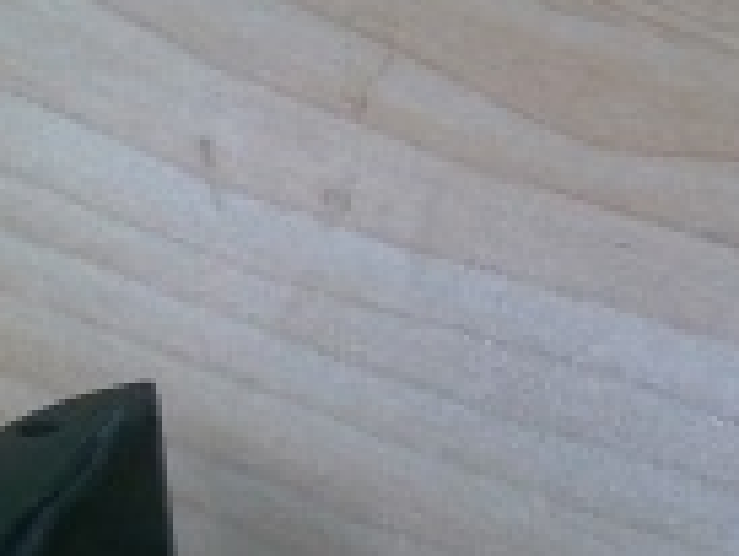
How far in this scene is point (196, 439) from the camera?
0.117 m

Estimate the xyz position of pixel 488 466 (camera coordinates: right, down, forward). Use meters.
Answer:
(0.012, 0.019, 0.115)

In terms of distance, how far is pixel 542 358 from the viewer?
0.117 meters

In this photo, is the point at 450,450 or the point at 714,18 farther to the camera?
the point at 714,18

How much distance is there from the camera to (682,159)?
0.127 meters

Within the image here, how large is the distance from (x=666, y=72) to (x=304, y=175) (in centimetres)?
4.3

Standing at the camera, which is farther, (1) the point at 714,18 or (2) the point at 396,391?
(1) the point at 714,18

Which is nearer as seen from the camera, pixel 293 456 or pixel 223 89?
pixel 293 456

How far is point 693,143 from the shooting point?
0.128 meters

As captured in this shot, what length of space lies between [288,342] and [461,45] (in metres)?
0.043

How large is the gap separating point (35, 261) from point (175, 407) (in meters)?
0.023

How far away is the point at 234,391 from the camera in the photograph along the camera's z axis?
11.9cm

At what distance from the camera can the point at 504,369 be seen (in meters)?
0.118

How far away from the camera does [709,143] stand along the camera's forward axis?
12.8 cm

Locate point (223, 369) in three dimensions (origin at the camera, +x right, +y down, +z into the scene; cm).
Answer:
(-1.4, 0.9, 12.1)

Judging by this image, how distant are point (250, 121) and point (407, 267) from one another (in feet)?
0.094

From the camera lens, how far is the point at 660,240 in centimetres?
12.2

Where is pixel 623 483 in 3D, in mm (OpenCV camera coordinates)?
(25, 20, 113)

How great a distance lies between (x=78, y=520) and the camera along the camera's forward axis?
0.250 feet

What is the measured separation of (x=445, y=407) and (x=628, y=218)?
0.094ft

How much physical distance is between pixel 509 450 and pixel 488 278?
0.060 ft
